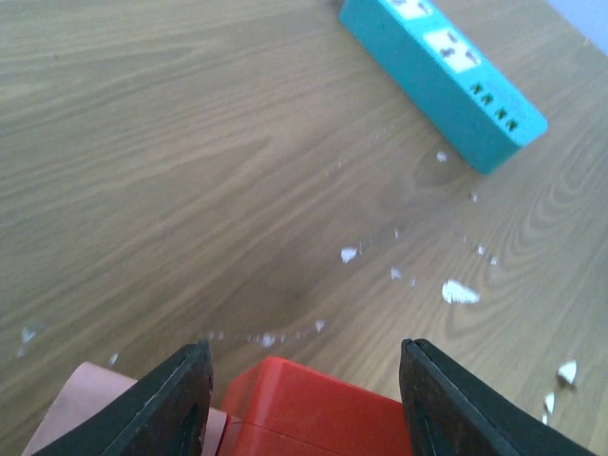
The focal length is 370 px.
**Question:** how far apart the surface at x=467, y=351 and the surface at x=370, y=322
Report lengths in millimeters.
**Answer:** 52

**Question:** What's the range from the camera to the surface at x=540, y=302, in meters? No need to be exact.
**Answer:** 0.21

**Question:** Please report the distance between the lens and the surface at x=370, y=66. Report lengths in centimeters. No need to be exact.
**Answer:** 26

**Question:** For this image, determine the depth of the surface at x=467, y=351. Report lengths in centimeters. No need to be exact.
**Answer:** 18

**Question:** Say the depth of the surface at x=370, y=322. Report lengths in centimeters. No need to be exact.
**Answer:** 17

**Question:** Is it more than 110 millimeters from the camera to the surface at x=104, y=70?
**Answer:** Yes

